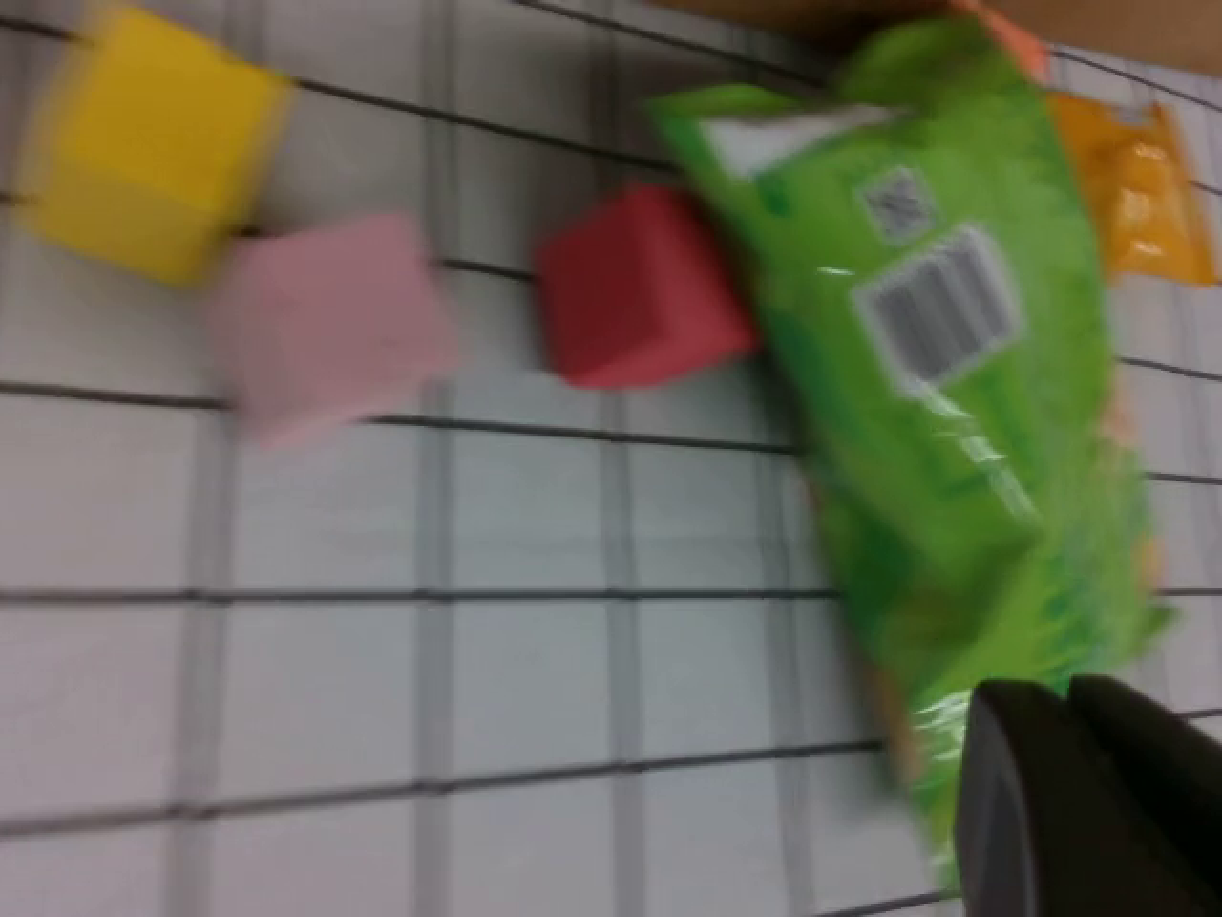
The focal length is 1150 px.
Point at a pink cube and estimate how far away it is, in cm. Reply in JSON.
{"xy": [329, 325], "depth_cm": 23.5}
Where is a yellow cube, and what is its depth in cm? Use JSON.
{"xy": [155, 128], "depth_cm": 22.9}
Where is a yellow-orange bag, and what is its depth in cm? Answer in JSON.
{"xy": [1127, 151], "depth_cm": 39.9}
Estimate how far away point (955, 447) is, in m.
0.282
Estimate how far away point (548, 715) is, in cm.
27.6
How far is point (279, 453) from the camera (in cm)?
25.9
